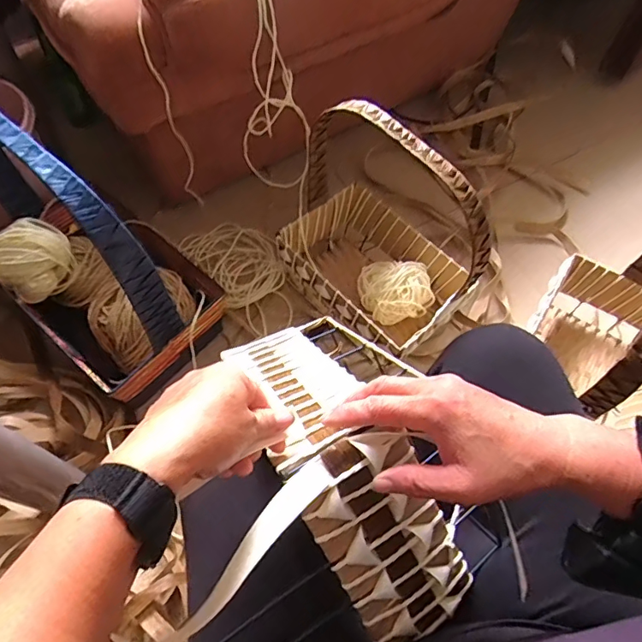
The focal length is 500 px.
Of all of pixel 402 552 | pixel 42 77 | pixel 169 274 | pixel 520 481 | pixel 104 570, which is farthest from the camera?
pixel 42 77

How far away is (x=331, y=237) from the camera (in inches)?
46.10

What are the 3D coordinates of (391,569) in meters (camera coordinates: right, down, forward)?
(0.059, 0.207, 0.413)

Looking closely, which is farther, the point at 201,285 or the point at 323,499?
the point at 201,285

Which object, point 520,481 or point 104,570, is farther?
point 520,481

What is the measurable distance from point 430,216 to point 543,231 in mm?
278

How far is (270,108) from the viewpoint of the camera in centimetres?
85.6

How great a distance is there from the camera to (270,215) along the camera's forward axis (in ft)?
4.064

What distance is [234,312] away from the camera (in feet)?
3.377

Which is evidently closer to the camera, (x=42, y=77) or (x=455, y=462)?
(x=455, y=462)

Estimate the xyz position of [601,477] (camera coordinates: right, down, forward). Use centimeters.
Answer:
(17.2, 9.6, 31.1)

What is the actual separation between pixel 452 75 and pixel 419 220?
19.90 inches

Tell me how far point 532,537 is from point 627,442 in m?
0.176

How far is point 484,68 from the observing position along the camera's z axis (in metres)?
1.501

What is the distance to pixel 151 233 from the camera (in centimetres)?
99.1

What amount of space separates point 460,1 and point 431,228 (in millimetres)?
549

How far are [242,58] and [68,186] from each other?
1.208ft

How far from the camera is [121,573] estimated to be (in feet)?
0.779

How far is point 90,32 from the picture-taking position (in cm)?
77.0

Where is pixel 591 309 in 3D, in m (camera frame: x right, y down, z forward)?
(0.591, -0.025, 1.108)

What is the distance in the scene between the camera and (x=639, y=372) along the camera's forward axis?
25.98 inches

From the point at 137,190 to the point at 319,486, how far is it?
1141 mm

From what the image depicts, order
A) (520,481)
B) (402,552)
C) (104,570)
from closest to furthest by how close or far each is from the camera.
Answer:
(104,570)
(520,481)
(402,552)
